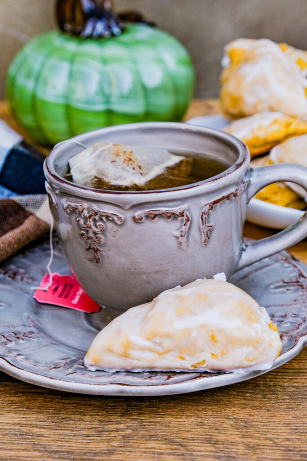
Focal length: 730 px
<question>how far between the tea bag at column 129, row 167 and the glazed scone at column 189, row 332
Give it in meters. Round it. Reply in plain English.</question>
<answer>The 3D distance between the tea bag at column 129, row 167 and the glazed scone at column 189, row 332 comes to 0.09 meters.</answer>
<question>Work out how far the red tea bag tag at column 64, row 293 is from the camera's viewpoint. Give it in meters. Round it. Reply in plain English.</question>
<answer>The z-distance from the camera to the red tea bag tag at column 64, row 293 is 0.36 meters.</answer>
<question>What's the range from the camera to the tea bag string at column 51, row 221 in meters? Round it. Reply in plain English.</question>
<answer>The distance from the camera to the tea bag string at column 51, row 221 is 0.36 meters.</answer>
<question>distance camera the tea bag at column 129, row 167
Give it in meters. Round it. Reply in plain English.</question>
<answer>From the look of it, the tea bag at column 129, row 167 is 0.34 meters from the camera.</answer>
